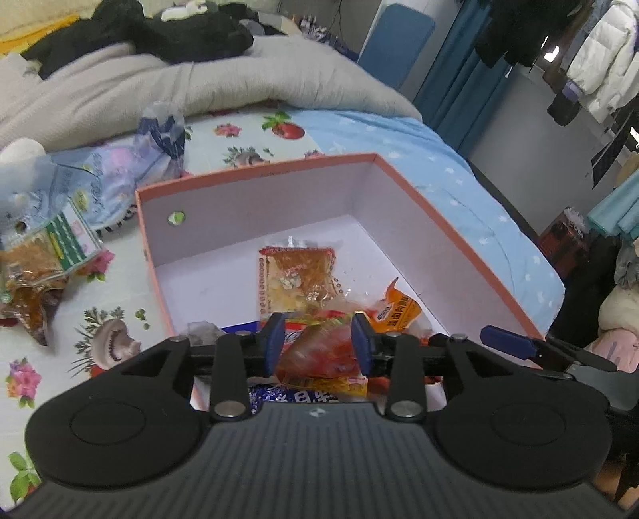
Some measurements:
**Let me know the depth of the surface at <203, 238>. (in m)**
0.330 m

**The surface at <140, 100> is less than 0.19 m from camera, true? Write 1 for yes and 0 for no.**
0

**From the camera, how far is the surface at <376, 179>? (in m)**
0.399 m

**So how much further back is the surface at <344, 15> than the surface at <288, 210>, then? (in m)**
1.123 m

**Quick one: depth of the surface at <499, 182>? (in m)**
1.952 m

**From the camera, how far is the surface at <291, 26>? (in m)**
1.224 m

